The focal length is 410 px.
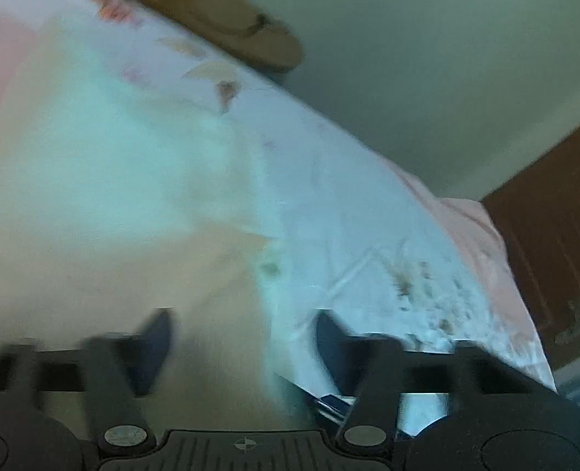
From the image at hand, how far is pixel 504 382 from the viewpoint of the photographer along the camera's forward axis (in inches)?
3.30

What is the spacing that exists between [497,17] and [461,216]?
33.09 inches

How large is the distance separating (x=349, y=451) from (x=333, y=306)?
275 mm

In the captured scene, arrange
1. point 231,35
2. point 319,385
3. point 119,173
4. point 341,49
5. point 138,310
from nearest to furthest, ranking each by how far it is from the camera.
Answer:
point 138,310, point 119,173, point 319,385, point 231,35, point 341,49

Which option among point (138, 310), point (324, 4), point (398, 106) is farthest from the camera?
point (398, 106)

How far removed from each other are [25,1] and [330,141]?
0.408 metres

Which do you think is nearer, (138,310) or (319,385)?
(138,310)

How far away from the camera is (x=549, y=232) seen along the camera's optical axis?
4.750 ft

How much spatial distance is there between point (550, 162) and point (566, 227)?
0.301 meters

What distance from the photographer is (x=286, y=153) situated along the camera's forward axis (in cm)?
42.4

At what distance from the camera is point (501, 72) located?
4.268 ft

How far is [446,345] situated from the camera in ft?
1.528

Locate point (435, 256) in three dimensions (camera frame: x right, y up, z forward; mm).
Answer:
(225, -34, 602)

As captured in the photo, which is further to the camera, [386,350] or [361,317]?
[361,317]

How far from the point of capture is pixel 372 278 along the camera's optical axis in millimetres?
416

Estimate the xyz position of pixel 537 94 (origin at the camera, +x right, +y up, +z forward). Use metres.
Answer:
(1.051, 0.568, 1.403)

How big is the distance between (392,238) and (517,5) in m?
1.178

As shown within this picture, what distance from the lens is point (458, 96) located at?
1.373 meters

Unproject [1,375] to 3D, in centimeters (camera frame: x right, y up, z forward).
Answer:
(-6.7, -3.4, 7.4)

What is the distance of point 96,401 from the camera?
0.224 ft

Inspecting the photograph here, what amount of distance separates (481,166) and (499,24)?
69.3 cm

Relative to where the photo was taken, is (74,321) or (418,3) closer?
(74,321)

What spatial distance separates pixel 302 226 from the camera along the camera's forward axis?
0.368 m
